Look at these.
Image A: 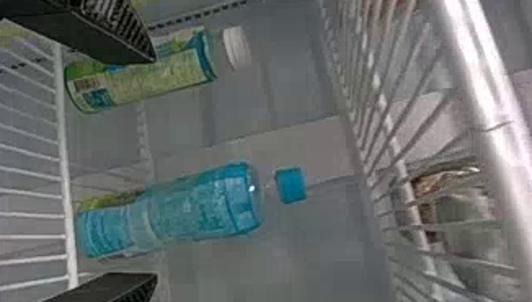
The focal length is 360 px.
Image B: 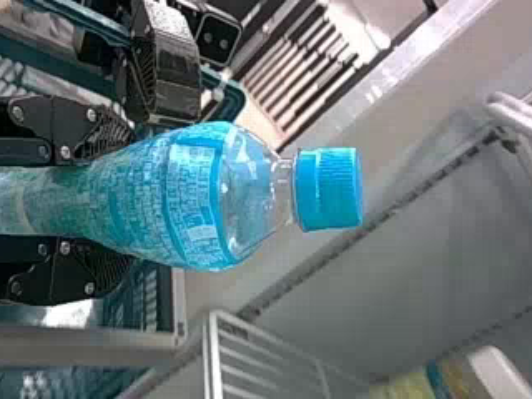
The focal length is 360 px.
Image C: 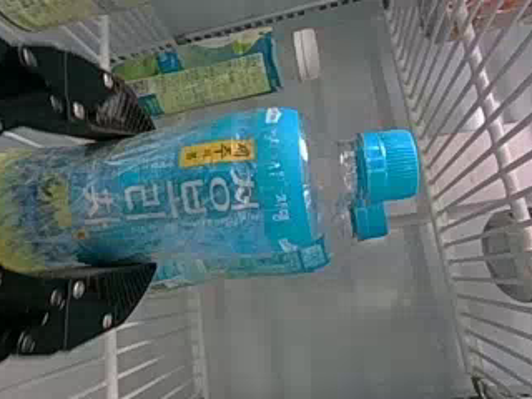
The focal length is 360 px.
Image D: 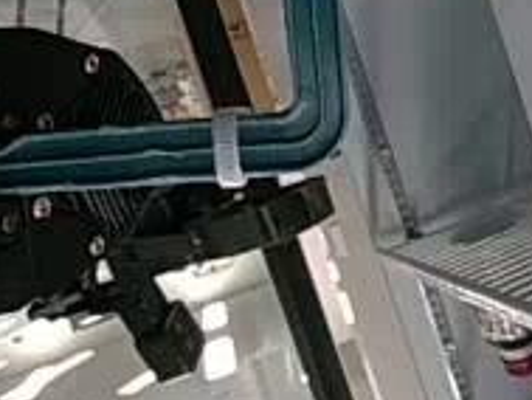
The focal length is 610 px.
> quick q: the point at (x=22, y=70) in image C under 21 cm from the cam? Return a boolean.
true
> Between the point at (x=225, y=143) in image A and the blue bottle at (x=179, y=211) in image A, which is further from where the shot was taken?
The point at (x=225, y=143) in image A is further.
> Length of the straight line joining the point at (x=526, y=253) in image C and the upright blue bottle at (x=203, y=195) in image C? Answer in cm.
approx 19.3 cm
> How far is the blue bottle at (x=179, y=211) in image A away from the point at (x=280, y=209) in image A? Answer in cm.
Roughly 20.4 cm in a straight line.
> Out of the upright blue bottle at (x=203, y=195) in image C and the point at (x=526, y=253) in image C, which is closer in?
The upright blue bottle at (x=203, y=195) in image C is nearer the lens.
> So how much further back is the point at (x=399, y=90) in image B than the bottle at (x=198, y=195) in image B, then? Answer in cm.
Approximately 13.6 cm.
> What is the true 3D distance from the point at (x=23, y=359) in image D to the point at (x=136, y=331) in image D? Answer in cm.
Somewhere around 38.7 cm.
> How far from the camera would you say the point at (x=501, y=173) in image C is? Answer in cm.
Roughly 22.4 cm from the viewpoint.
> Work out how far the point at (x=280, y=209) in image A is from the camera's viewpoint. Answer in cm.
Estimated at 47.4 cm.
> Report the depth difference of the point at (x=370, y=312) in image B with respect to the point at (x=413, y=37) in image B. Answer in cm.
Depth difference is 13.5 cm.
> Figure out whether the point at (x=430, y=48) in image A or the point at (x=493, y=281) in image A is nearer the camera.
Pretty sure it's the point at (x=493, y=281) in image A.
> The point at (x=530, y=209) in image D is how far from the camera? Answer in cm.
60.2 cm.
